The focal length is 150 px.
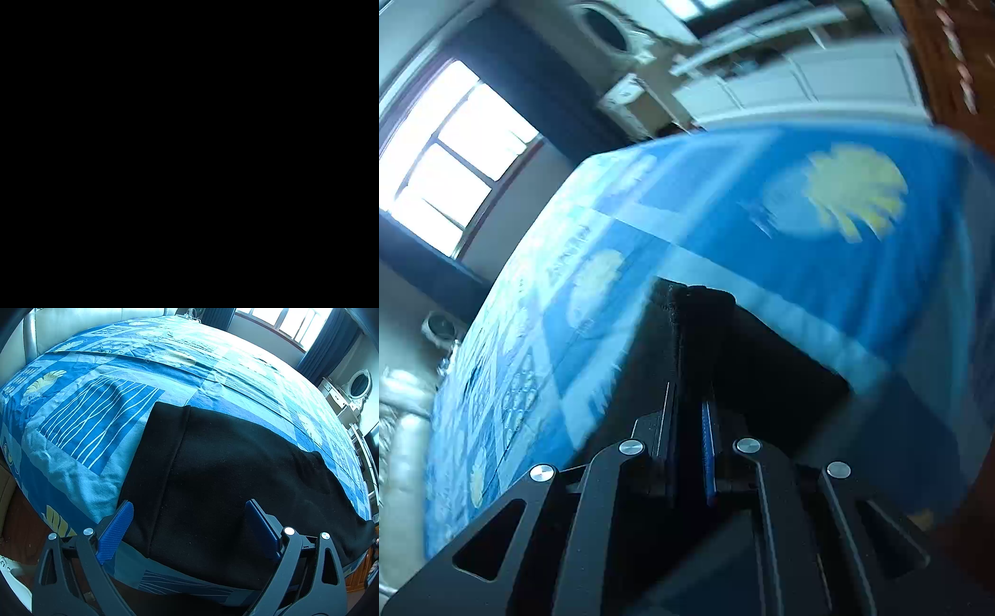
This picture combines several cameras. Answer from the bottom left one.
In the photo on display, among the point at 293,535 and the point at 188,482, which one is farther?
the point at 188,482

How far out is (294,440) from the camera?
0.802 feet

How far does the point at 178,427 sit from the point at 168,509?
8.4cm

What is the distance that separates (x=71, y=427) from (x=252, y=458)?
22.4 centimetres

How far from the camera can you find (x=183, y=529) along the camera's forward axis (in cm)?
11.0

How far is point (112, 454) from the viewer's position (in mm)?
139

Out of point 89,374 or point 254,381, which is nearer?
point 89,374

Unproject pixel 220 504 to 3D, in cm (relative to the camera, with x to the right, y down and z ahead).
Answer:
(2.8, 3.9, 12.4)

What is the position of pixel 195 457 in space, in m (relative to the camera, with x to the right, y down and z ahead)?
(0.006, -0.004, 0.139)

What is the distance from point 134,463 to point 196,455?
2.35 inches

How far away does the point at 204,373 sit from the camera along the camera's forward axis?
0.28m

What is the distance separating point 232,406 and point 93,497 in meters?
0.24

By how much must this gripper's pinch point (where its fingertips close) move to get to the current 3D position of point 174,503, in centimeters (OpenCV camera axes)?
(-1.2, 0.1, -1.1)

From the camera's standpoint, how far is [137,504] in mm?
114

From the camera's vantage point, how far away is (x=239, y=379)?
0.31 metres

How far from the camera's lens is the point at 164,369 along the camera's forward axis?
0.840ft

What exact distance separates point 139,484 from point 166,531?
47 mm

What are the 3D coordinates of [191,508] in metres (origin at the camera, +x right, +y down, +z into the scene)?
(0.002, 0.040, 0.121)

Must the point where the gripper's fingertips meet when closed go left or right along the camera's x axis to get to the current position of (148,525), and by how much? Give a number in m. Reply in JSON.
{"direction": "left", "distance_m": 0.033}

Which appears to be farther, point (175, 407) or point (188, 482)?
point (175, 407)

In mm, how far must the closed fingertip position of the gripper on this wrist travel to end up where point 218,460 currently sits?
46

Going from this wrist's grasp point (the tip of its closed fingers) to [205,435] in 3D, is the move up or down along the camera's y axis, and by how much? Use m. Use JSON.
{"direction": "up", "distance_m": 0.063}

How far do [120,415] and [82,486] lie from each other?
3.96 inches

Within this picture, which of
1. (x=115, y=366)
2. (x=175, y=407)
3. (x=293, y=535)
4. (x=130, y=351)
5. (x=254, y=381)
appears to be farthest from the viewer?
(x=254, y=381)

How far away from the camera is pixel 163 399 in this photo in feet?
0.65

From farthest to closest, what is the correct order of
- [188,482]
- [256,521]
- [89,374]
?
[89,374]
[188,482]
[256,521]

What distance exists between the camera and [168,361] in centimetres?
28.0
